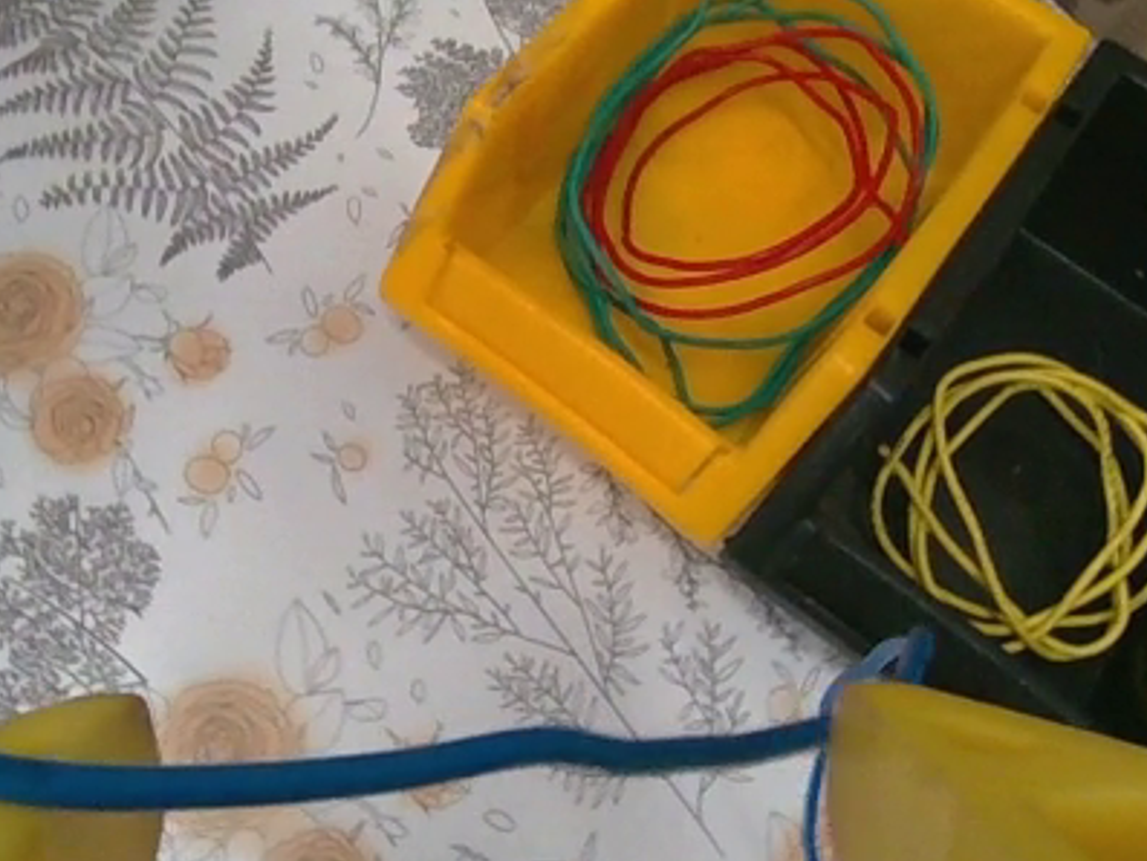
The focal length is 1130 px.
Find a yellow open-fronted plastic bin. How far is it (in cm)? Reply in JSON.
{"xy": [478, 273], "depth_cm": 31.4}
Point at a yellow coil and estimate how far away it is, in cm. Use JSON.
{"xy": [1087, 619], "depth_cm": 32.0}
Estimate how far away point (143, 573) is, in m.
0.318
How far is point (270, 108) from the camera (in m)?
0.385
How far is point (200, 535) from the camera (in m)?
0.324
